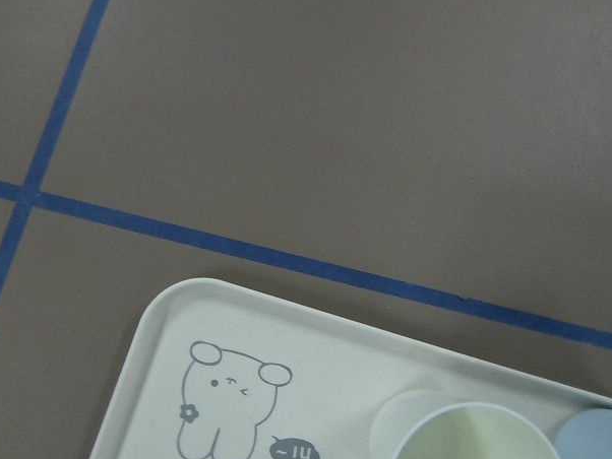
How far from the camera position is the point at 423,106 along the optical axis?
0.303 m

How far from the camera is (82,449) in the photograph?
25.8 cm

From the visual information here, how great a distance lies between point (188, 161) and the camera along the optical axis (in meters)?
0.288

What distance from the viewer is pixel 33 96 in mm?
289

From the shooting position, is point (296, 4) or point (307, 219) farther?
point (296, 4)

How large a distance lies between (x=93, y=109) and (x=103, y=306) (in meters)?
0.120

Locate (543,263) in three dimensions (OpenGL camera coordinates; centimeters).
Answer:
(14.7, -2.1, -29.0)

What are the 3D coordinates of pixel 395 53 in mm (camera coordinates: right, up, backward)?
(59, 115, -308)

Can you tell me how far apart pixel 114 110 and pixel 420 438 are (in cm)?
26.5

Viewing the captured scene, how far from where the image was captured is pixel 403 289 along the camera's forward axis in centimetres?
28.3

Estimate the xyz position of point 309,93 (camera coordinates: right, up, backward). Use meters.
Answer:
(0.002, 0.086, -0.300)

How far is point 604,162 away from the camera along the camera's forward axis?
30.3 cm

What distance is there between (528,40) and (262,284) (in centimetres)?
24.0

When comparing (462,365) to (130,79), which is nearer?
(462,365)

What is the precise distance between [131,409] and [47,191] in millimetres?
136

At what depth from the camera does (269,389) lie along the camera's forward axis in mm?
267

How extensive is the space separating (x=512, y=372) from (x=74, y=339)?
249 mm

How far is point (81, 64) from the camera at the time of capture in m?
0.294

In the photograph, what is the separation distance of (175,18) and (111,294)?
0.178m

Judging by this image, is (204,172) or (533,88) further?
(533,88)

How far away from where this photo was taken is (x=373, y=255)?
285mm
